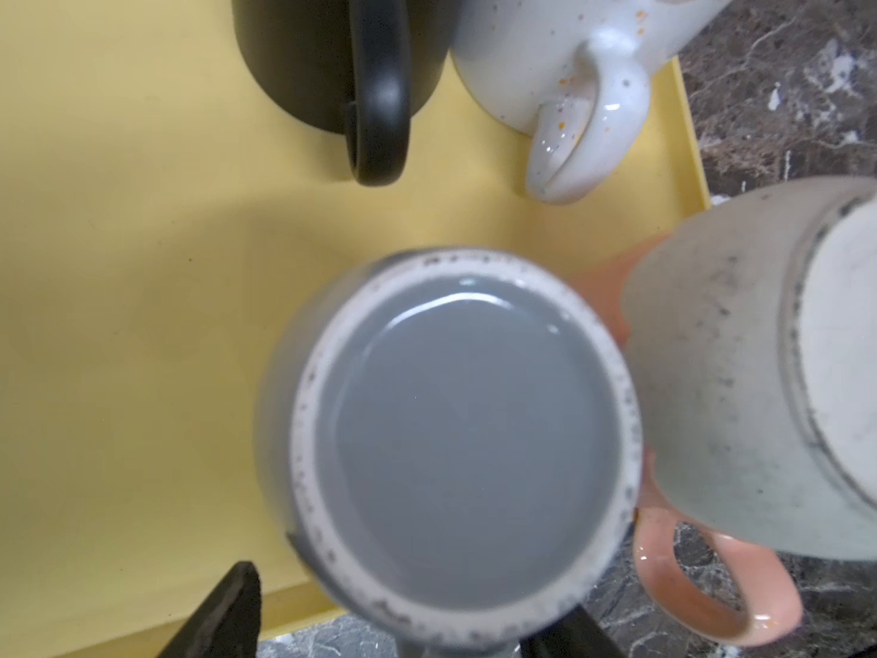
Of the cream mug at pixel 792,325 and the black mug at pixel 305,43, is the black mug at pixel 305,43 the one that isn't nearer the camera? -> yes
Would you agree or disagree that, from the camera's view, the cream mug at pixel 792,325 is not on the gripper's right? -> disagree
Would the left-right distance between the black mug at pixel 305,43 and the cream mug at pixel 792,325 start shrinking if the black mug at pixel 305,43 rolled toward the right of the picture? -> yes
